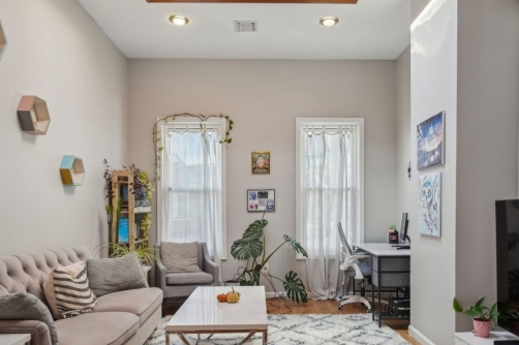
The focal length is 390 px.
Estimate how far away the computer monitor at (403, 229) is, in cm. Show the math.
Edges: (403, 212), (404, 243)
Actual size ≈ 35.2 cm
Apparent size = √((404 - 403)² + (243 - 212)²) = 31 px
Depth = focal length × actual size / apparent size = 390 × 35.2 / 31 = 442.8 cm
